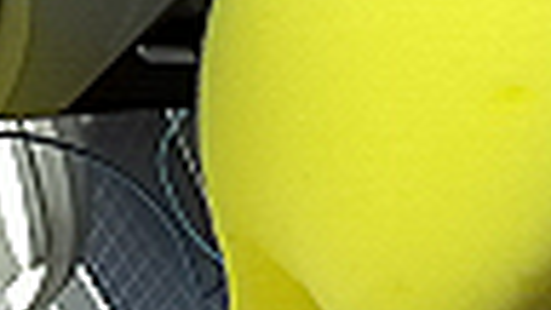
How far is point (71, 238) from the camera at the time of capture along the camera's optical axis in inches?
25.54

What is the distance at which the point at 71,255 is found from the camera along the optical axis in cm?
65.1

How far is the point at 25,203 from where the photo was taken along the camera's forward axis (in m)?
0.624

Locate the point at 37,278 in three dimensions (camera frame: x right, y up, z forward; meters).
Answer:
(-0.298, -0.154, 0.653)

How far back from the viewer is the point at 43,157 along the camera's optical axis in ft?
2.031

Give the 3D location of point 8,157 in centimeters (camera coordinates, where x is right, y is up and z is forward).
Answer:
(-32.2, -0.3, 62.0)

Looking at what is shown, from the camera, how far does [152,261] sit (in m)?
1.017

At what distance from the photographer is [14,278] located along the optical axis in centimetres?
70.3

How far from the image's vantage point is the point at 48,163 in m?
0.626

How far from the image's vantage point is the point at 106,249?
3.613 ft

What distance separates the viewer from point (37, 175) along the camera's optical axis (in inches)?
24.58

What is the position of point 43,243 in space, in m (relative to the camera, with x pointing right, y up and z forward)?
(-0.284, -0.108, 0.635)
